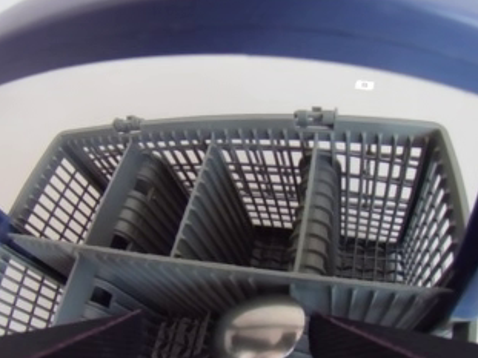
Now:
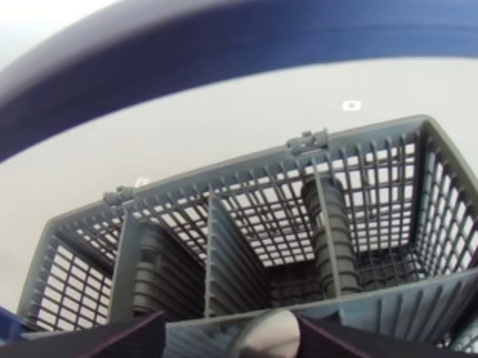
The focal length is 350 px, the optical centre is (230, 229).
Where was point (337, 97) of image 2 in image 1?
[350, 75]
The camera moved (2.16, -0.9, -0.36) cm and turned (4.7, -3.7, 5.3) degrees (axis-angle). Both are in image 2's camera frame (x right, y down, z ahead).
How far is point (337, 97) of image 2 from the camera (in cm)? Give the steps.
Same point in image 1: (350, 75)
Lens distortion: too large to triangulate
Depth ≈ 32.9 cm
